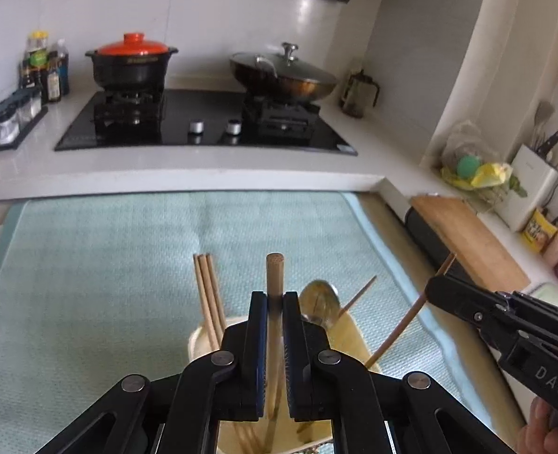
nearer the camera, the surface at (x=127, y=174) or the surface at (x=421, y=7) - The surface at (x=127, y=174)
the surface at (x=73, y=262)–the surface at (x=82, y=58) distance - 79.5 cm
range the surface at (x=405, y=43) to the surface at (x=127, y=174) - 97.9 cm
the surface at (x=73, y=262) z distance from camera - 37.5 cm
distance from the surface at (x=175, y=68) to the surface at (x=286, y=6) - 46.2 cm
the surface at (x=175, y=68) depth estimate - 87.0 cm
